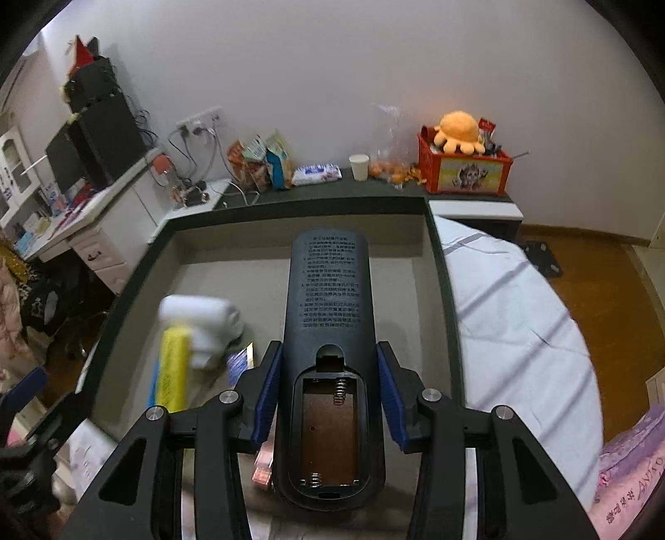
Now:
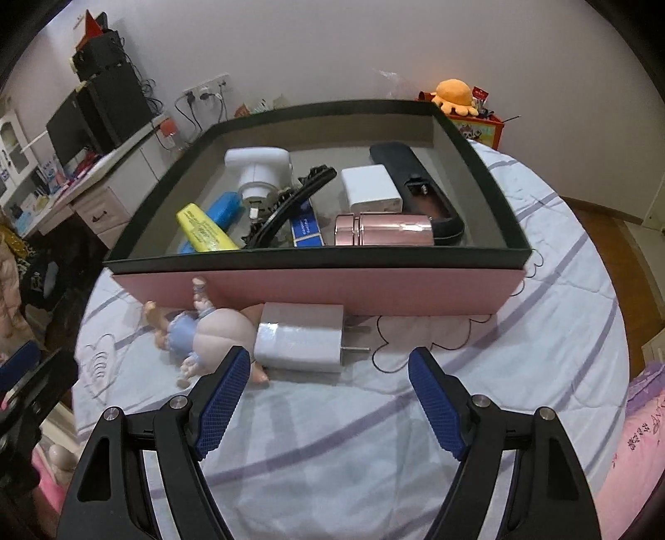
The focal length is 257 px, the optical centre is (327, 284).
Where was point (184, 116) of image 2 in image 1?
[178, 151]
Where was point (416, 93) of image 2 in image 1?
[418, 129]
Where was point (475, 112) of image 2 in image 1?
[481, 149]
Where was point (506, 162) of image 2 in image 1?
[515, 269]
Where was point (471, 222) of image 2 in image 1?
hidden
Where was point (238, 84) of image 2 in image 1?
[231, 119]
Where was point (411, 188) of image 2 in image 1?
hidden
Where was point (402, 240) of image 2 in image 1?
hidden
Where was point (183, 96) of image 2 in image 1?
[177, 130]
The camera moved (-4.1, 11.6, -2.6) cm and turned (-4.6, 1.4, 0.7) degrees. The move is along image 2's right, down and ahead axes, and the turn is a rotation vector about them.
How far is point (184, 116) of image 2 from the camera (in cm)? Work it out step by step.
In image 1: (178, 151)
Lens distortion: too large to triangulate
Estimated depth ≈ 88.7 cm
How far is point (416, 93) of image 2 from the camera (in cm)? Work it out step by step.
In image 1: (418, 129)
Lens distortion: too large to triangulate
Estimated depth ≈ 80.6 cm
